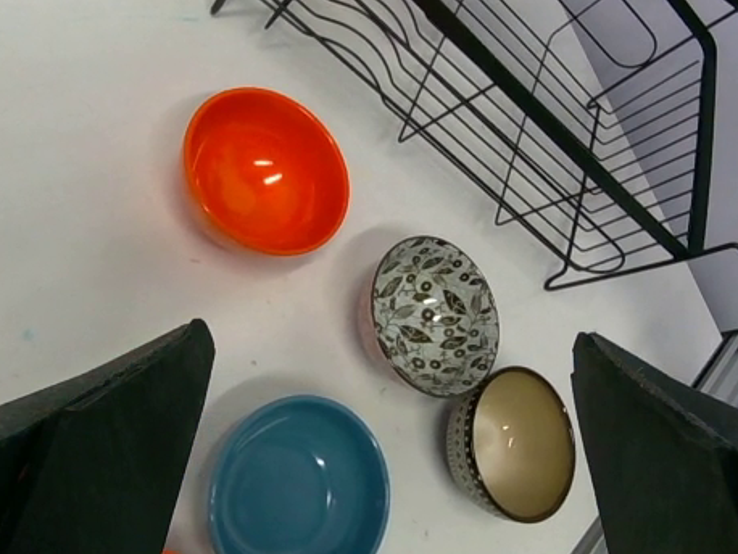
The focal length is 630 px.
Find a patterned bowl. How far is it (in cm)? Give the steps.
Position in the image: (434, 305)
Endpoints: (420, 238), (449, 396)
Size in the image = √((449 - 420)² + (396 - 238)²) = 161 px
Actual size ≈ 11.6 cm
Distance from the camera = focal length · actual size / size in the image = 630 · 11.6 / 161 = 45.4 cm
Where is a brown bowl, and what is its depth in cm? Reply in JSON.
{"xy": [508, 434], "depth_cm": 51.1}
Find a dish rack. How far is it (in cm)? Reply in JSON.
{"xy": [619, 198], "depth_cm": 47.3}
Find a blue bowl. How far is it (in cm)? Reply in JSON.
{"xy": [300, 477], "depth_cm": 40.0}
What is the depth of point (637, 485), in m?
0.105
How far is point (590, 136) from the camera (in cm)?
74.1
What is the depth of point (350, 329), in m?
0.465
